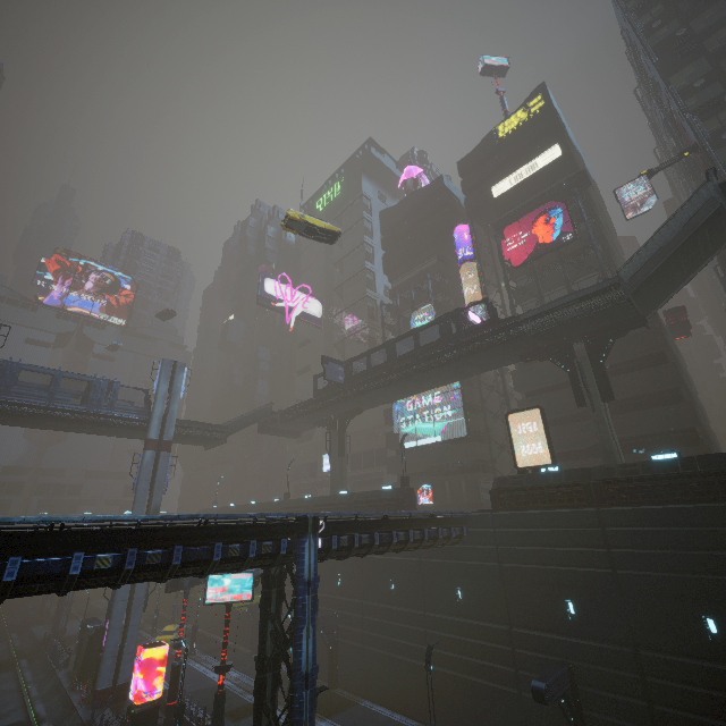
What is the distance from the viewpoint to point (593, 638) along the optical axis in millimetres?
17797

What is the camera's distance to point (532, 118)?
41.5 metres

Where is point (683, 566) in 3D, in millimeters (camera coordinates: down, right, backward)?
(9001, 14166, -16047)

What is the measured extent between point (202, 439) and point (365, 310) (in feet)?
113

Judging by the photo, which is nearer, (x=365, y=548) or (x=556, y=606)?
(x=365, y=548)

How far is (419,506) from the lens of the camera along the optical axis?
39125 millimetres

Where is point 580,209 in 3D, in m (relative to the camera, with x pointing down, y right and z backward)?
(-14.01, 19.80, -33.09)

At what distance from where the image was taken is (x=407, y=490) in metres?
29.6

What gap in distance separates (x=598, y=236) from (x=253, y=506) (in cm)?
4759

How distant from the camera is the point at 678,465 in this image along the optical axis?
57.6ft

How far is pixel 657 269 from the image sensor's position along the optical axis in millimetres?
20734

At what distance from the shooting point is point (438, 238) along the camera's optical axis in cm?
4828

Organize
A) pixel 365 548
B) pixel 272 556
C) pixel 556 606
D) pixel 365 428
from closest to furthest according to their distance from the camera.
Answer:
1. pixel 272 556
2. pixel 365 548
3. pixel 556 606
4. pixel 365 428

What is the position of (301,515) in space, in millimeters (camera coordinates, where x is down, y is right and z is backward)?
(6180, -2504, -14703)

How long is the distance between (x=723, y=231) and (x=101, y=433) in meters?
50.3

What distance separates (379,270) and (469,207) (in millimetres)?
25204

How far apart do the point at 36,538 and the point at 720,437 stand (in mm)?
86344

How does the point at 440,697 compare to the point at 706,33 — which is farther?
the point at 706,33

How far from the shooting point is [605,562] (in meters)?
18.1

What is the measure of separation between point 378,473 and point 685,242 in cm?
4078

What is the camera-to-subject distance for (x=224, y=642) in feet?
63.7

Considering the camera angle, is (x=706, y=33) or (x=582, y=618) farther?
(x=706, y=33)

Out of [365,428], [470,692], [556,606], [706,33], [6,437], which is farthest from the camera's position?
[6,437]
